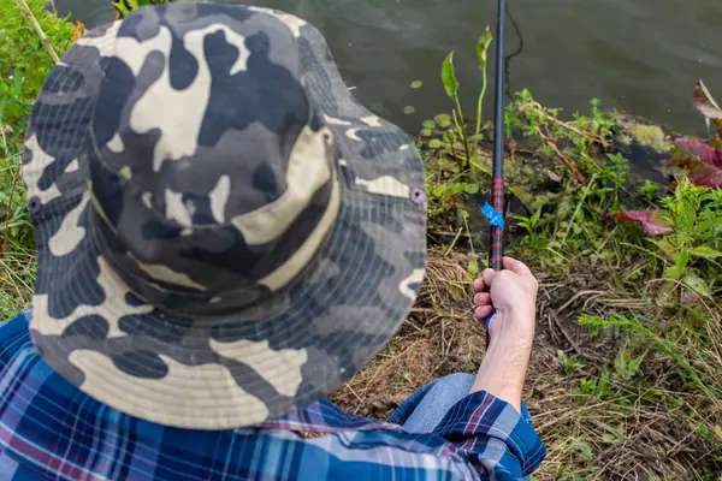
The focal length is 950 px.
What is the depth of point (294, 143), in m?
0.867
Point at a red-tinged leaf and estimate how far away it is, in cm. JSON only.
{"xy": [645, 221], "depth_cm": 156.5}
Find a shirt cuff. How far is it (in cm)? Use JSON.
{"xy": [491, 426], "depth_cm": 103.8}
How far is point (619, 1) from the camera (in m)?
2.029
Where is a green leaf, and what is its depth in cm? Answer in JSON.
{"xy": [449, 76], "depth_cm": 168.8}
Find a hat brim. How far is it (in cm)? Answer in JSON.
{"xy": [259, 334], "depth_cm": 91.7}
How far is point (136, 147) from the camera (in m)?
0.845
